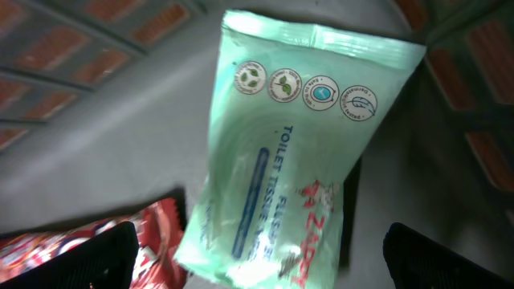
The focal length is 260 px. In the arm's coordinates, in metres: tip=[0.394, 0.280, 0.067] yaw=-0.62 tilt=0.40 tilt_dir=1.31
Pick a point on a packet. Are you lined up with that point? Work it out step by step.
Packet: at (311, 79)
Where the gripper would land: (262, 221)
Offset right in the picture ≈ 0.020 m
Offset up in the picture ≈ 0.060 m
Picture right, in the arm's axes = (cos(yaw), sin(yaw)) = (cos(-0.62), sin(-0.62)) = (0.814, -0.581)
Picture up, in the arm's axes = (-sin(yaw), cos(yaw)) = (0.581, 0.814)
Move = offset right × picture right + offset up × picture up = 0.020 × (0.814, -0.581) + 0.060 × (0.581, 0.814) = (0.051, 0.037) m
Target = tip + move = (0.394, 0.280) + (0.051, 0.037) = (0.445, 0.317) m
Distance to move = √(0.051² + 0.037²) = 0.063 m
Lined up (within 0.02 m)? 0.063 ≥ 0.02, so no
